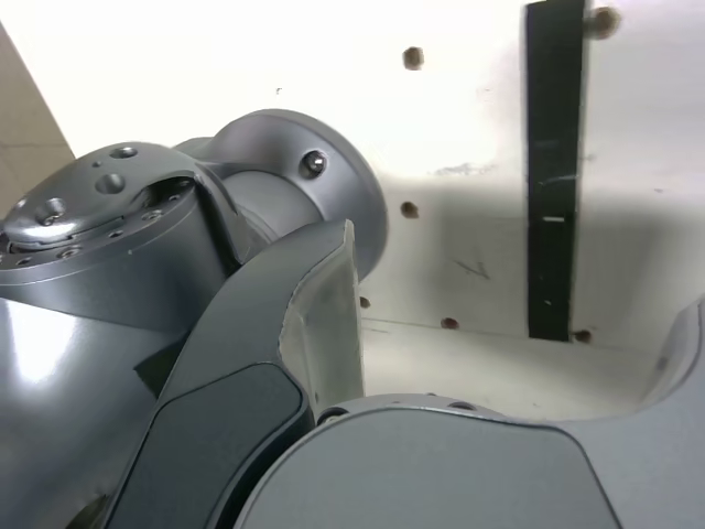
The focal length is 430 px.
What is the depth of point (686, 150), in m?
0.147
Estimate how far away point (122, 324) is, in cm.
12.9
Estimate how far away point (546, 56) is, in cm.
14.8
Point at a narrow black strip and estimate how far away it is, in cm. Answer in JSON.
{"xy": [553, 164], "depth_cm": 16.7}
